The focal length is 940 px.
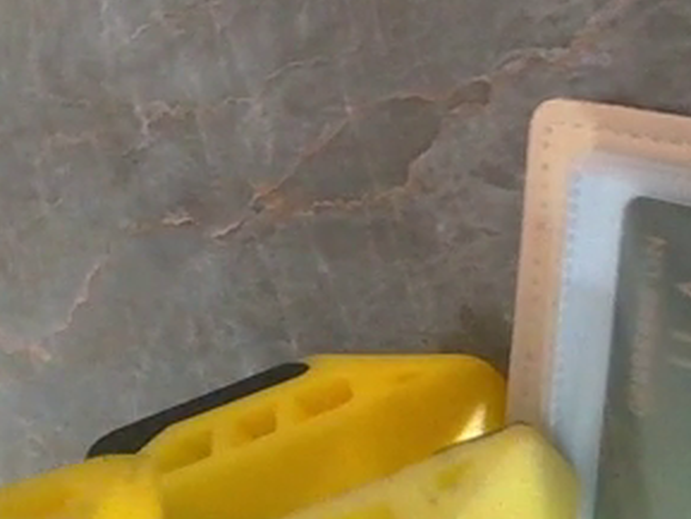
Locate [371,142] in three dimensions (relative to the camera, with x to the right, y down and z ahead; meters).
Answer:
(0.005, -0.022, 0.176)

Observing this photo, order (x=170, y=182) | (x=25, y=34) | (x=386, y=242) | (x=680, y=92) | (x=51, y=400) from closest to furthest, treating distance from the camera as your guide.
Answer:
(x=680, y=92) < (x=386, y=242) < (x=170, y=182) < (x=25, y=34) < (x=51, y=400)

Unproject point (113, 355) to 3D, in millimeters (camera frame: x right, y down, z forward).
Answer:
(-66, 27, 282)

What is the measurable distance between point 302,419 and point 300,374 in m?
0.012

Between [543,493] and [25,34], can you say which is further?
[25,34]

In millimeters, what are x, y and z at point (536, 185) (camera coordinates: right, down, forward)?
(30, -12, 144)

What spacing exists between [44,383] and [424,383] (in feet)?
0.700

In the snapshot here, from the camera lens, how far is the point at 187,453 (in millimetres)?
159

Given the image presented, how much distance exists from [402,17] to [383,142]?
0.024 m

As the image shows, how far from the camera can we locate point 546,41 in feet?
0.454

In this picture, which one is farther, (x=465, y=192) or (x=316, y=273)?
(x=316, y=273)

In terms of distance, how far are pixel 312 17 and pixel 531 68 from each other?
5.7cm

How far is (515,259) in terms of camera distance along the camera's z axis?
0.499 feet

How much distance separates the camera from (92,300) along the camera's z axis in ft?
0.948

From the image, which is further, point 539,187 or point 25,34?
point 25,34

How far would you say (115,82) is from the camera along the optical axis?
0.836 feet

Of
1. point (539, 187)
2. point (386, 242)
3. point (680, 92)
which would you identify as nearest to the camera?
point (680, 92)

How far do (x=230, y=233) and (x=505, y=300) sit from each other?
85 millimetres

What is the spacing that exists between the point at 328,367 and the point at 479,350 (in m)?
0.026

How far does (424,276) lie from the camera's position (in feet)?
0.559

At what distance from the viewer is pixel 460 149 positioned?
0.157m

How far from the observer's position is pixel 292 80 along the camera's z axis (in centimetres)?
19.2

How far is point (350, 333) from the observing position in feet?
0.627
